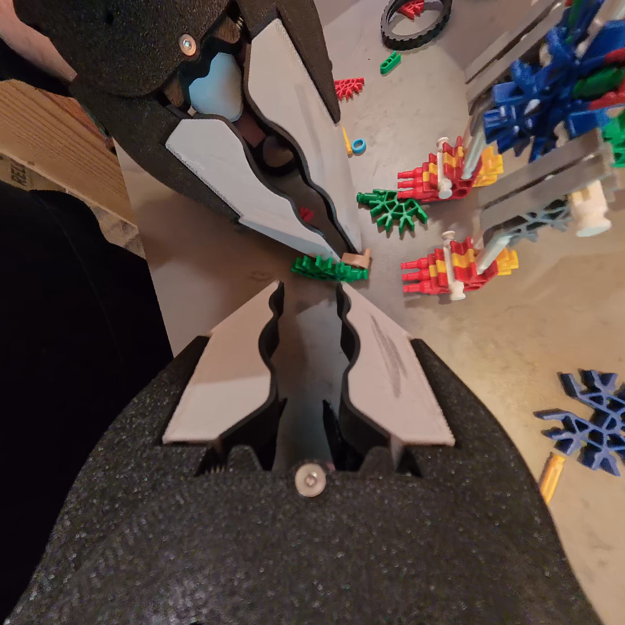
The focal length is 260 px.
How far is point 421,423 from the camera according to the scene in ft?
0.22

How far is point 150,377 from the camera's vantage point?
20.0 cm

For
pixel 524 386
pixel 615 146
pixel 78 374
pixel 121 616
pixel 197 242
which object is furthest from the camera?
pixel 197 242

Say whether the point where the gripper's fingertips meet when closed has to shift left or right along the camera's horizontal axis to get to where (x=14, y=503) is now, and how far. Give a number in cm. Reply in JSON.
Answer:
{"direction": "left", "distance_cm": 14.2}

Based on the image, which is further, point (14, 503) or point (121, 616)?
point (14, 503)

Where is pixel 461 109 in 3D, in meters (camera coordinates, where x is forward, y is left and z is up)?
(0.158, -0.090, 0.122)

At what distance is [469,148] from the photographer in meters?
0.12

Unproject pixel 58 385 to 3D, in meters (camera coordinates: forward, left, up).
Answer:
(0.150, 0.145, -0.042)

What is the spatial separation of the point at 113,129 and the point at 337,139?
0.09 metres

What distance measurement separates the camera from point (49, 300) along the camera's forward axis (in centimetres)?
16.2

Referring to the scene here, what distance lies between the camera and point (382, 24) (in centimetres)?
18.3

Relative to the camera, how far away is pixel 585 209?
2.57 inches

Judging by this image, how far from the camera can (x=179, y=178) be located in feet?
0.38

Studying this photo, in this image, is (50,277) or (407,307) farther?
(50,277)

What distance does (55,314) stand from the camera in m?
0.16

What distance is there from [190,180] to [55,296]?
0.13 metres

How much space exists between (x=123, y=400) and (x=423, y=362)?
19.5 cm

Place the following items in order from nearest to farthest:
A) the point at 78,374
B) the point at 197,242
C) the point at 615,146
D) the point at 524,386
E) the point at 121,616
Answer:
the point at 121,616 → the point at 615,146 → the point at 524,386 → the point at 78,374 → the point at 197,242

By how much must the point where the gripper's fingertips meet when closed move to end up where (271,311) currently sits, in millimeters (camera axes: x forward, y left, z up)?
(-44, 17, -14)

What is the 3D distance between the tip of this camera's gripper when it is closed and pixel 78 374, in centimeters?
15.4

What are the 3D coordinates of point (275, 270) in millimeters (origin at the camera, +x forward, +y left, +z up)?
(178, 25, 29)

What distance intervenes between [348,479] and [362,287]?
0.12m

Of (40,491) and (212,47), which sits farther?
(40,491)

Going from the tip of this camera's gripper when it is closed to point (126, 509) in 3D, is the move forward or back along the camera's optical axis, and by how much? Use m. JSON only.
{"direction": "back", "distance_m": 0.102}

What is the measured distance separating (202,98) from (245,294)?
0.11 meters

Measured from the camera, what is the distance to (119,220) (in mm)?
1949

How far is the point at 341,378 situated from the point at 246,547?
0.11 m
